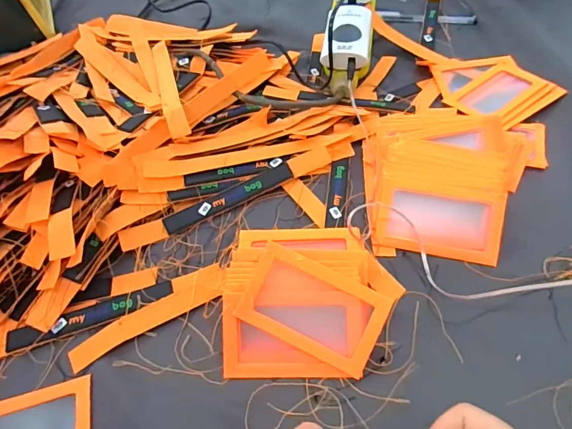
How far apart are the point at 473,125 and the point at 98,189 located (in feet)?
1.19

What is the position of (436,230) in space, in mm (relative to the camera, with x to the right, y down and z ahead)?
(133, 15, 357)

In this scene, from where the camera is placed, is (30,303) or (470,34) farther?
(470,34)

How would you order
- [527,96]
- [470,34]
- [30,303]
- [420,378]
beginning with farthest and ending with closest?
1. [470,34]
2. [527,96]
3. [30,303]
4. [420,378]

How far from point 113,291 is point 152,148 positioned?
0.488 ft

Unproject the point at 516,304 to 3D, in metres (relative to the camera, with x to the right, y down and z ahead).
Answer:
(0.186, 0.072, 0.325)

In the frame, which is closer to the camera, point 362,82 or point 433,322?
point 433,322

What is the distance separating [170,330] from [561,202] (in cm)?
37.3

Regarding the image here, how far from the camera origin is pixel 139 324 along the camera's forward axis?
1.093 feet

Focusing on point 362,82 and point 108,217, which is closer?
point 108,217

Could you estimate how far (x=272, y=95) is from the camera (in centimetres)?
48.6

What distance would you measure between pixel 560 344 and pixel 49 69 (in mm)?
613

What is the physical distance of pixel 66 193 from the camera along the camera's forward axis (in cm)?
37.2

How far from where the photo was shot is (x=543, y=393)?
286mm

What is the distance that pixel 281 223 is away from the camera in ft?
1.29

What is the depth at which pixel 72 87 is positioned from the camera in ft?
1.58

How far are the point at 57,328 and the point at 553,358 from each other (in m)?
0.39

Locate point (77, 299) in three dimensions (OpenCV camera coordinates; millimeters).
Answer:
(-183, 75, 353)

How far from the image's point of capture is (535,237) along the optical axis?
36.6cm

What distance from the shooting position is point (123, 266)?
378 millimetres

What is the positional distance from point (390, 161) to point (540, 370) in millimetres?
205

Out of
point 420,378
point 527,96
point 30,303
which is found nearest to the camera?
point 420,378

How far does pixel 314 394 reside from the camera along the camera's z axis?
0.970ft
